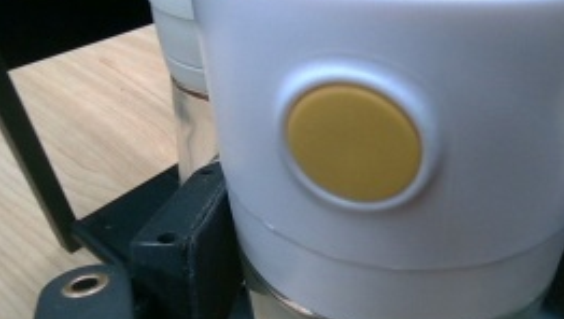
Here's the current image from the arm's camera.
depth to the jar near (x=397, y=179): 40 millimetres
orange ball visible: no
